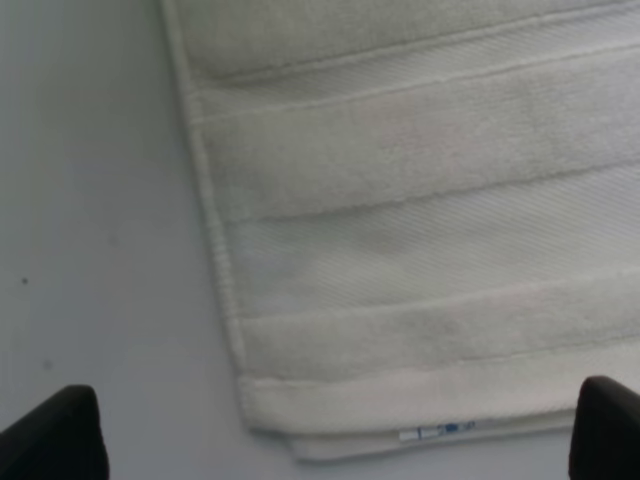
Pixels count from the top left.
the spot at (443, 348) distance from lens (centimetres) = 17.5
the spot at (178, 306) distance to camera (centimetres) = 18.0
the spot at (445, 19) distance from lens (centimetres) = 15.9
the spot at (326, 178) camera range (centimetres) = 16.7
